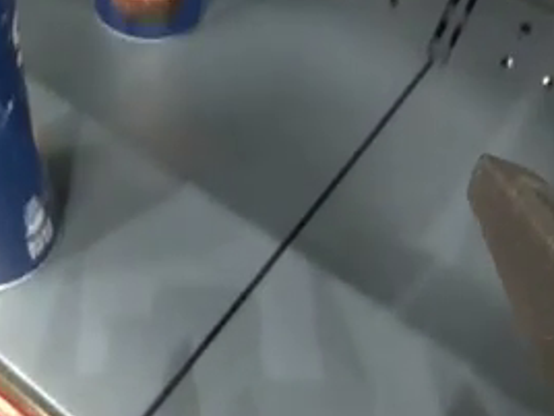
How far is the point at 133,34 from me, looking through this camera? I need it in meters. Estimated at 0.384 m.
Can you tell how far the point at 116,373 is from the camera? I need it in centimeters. Estimated at 27.9 cm.
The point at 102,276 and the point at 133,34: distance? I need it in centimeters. I get 15.5 cm.
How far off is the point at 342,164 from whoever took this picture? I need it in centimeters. It's 36.4 cm away.
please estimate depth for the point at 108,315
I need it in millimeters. It's roughly 293 mm from the lens.
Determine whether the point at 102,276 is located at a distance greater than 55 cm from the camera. nope
